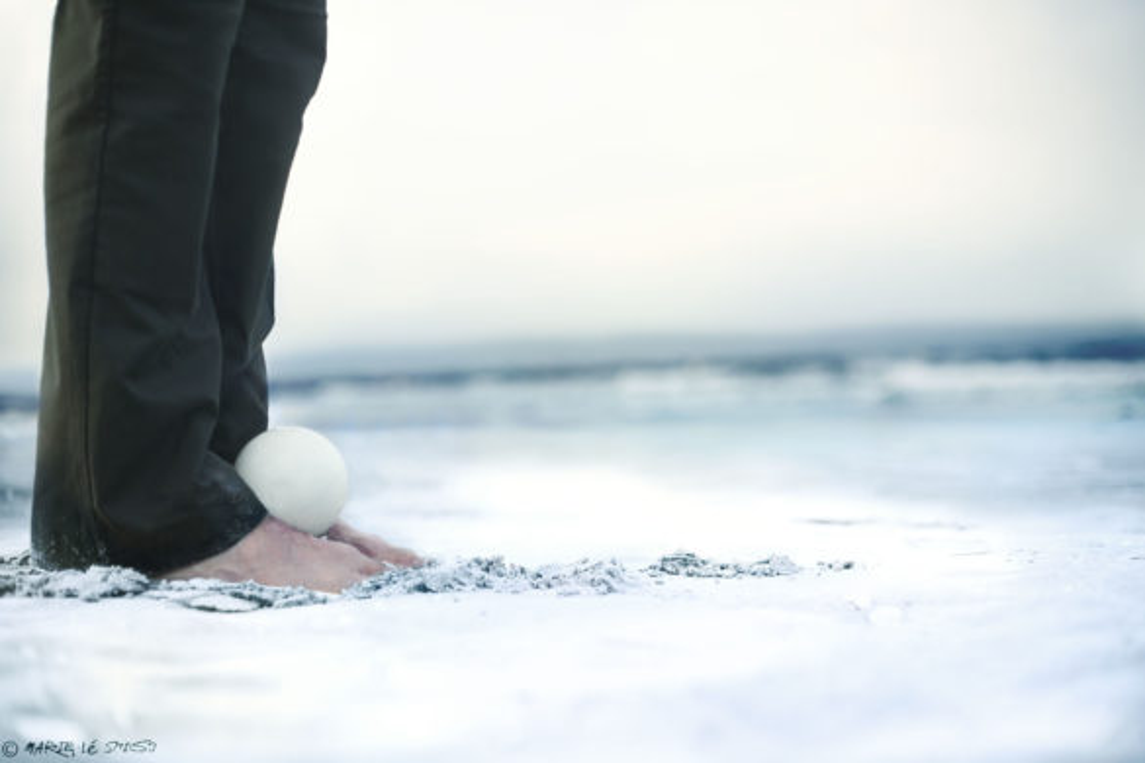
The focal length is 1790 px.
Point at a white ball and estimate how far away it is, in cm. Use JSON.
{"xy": [296, 476], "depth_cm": 126.1}
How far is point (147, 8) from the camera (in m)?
1.118
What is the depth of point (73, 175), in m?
1.144
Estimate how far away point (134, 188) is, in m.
1.136
